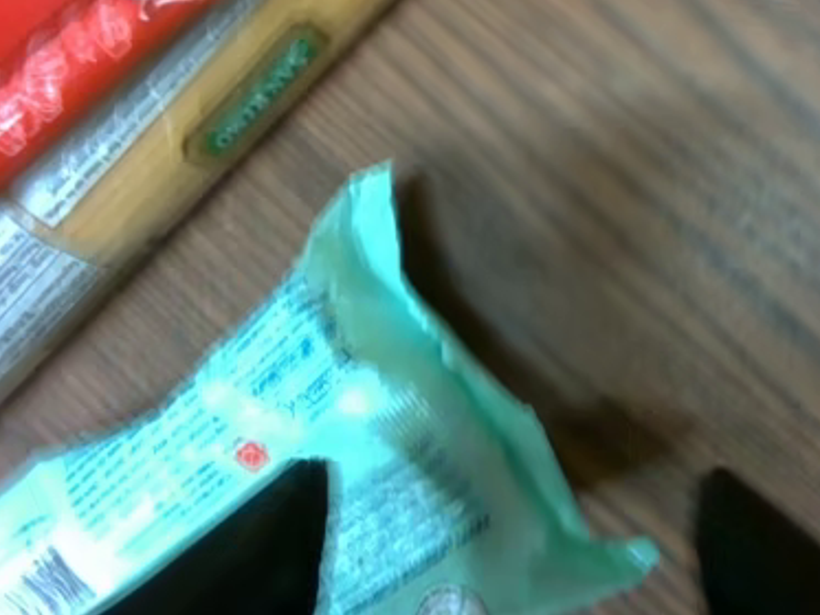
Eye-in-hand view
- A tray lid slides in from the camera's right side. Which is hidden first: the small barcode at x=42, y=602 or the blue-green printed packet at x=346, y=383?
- The blue-green printed packet
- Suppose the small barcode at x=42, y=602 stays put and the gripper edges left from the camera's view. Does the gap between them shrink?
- Yes
